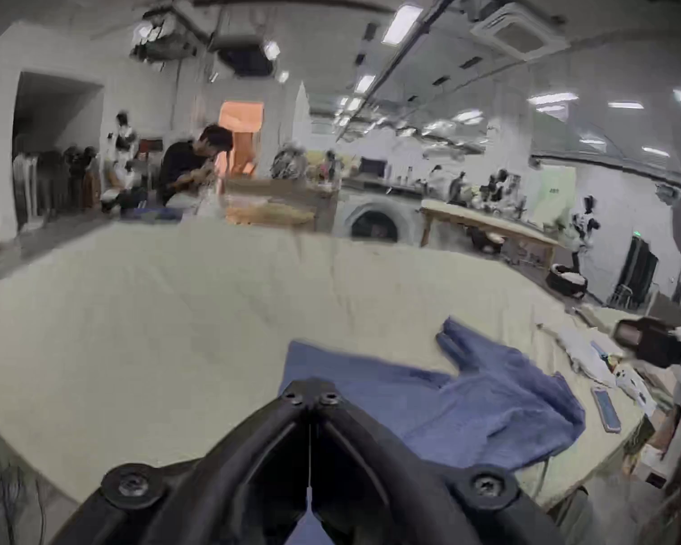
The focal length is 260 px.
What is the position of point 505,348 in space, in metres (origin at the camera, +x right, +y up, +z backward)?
(0.399, -0.180, -0.520)

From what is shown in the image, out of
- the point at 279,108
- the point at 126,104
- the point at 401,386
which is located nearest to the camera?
the point at 401,386

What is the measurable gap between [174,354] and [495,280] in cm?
108.1

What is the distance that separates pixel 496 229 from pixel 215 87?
699.5 cm

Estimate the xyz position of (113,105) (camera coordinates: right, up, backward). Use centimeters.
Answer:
(-397.3, 306.7, -266.7)

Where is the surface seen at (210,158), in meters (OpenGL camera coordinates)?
(-0.882, 0.797, -1.501)

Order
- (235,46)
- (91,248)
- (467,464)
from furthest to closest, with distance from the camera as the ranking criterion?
(235,46) → (91,248) → (467,464)

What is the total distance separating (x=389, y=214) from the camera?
1747 millimetres

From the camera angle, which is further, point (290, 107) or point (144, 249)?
point (290, 107)

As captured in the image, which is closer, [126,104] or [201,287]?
[201,287]

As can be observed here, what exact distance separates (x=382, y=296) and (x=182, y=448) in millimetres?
529

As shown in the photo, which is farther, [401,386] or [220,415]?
[401,386]

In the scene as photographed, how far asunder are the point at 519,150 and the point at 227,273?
757.9 centimetres

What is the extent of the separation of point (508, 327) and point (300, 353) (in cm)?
58.5

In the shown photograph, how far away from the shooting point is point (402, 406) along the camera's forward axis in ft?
1.14

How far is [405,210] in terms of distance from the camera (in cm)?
172.3

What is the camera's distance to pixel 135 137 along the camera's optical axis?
255.0 centimetres

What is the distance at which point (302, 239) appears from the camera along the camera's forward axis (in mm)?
876

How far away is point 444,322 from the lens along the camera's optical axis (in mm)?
577

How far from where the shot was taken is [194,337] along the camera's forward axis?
0.36 meters

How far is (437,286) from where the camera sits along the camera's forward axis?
760 mm

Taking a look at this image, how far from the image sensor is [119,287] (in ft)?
1.28

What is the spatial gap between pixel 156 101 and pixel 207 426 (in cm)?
647.9
